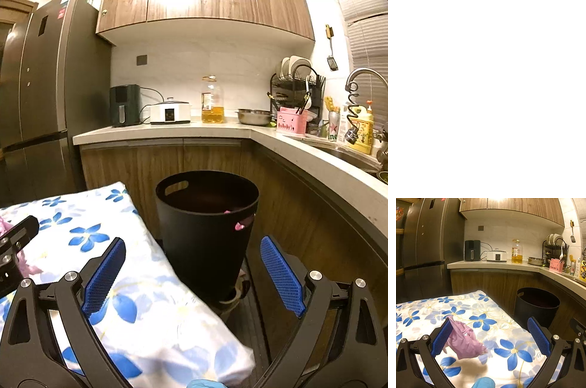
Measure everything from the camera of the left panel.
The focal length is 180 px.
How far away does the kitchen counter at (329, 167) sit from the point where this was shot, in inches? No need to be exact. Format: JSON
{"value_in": 11}
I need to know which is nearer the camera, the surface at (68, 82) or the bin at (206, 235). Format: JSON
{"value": "bin at (206, 235)"}
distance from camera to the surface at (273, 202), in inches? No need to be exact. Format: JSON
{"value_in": 25}
